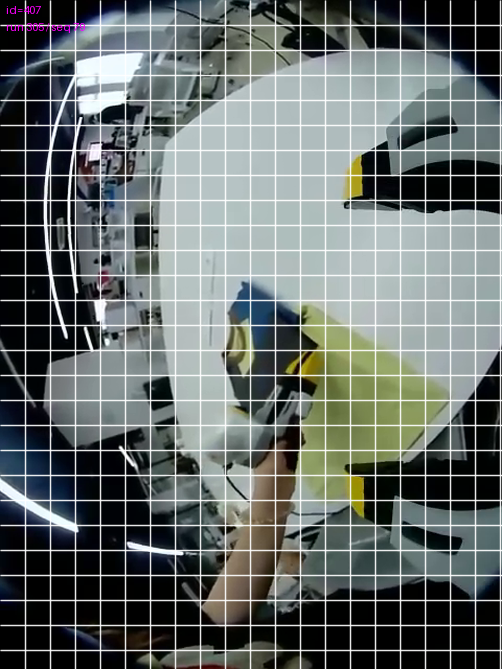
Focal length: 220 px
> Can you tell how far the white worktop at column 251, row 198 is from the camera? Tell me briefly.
35.5 cm.
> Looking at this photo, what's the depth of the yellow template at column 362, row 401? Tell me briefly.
Around 27.3 cm.
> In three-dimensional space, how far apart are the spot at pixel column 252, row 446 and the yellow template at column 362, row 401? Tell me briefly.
Around 16.2 cm.
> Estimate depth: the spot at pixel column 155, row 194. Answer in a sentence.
It's roughly 164.9 cm from the lens.
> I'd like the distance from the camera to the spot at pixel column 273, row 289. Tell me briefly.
Around 37.8 cm.
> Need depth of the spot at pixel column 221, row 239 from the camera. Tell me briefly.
47.8 cm.
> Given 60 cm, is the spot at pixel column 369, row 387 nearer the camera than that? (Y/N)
Y.
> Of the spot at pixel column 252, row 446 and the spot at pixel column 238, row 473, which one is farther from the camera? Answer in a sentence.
The spot at pixel column 238, row 473 lies farther out.
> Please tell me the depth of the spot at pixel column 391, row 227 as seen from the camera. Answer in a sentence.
It's roughly 18.5 cm from the lens.
